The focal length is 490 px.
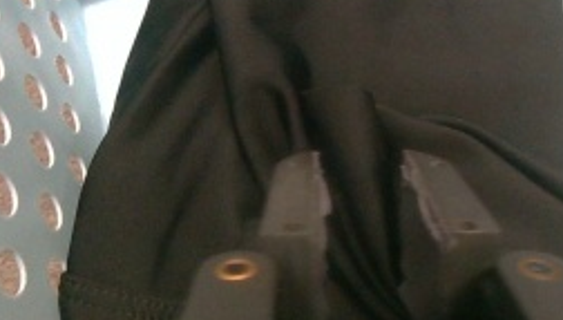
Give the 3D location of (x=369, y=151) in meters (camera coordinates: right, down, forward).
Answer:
(0.021, -0.002, 0.112)

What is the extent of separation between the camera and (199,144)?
12.5 cm

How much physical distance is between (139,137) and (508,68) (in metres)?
0.105

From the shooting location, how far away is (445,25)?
0.142 meters

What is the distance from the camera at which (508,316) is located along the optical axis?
0.060 meters

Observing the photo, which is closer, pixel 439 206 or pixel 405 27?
pixel 439 206

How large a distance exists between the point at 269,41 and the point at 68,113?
57 millimetres

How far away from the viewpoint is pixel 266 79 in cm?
12.7

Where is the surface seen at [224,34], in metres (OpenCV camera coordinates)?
(-0.015, -0.034, 0.133)

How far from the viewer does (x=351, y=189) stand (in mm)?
107

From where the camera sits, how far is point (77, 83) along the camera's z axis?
0.473ft

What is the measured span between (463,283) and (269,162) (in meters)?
0.060

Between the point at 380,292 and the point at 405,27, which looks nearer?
the point at 380,292

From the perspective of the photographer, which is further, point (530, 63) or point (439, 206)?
point (530, 63)

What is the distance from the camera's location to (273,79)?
127 mm

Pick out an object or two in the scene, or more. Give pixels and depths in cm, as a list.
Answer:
- black cloth (398, 30): 13.9 cm

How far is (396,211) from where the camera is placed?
4.11 inches
